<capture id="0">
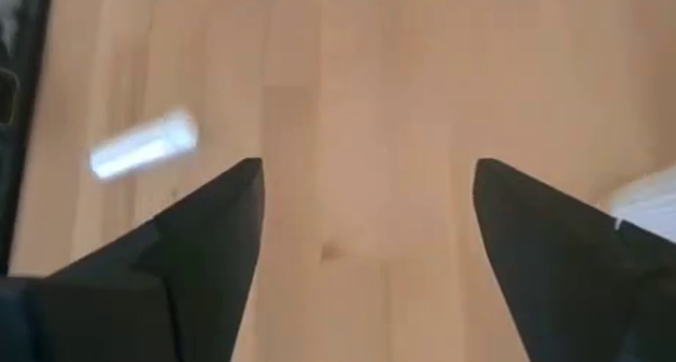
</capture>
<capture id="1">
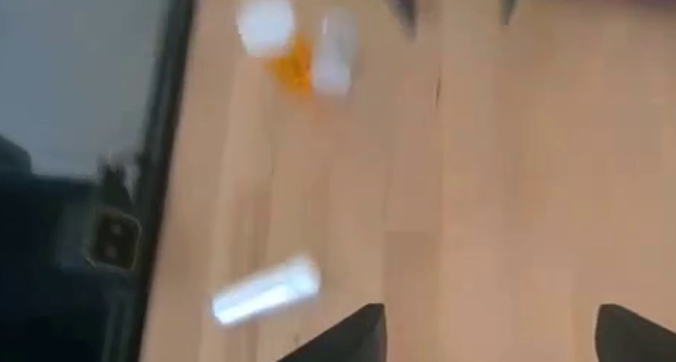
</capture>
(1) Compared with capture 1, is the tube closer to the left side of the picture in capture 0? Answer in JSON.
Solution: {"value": "yes"}
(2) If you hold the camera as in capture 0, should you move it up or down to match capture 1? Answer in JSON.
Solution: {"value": "up"}
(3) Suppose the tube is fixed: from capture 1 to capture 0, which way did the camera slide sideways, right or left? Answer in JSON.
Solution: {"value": "right"}
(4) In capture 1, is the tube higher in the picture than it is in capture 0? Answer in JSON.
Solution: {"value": "no"}
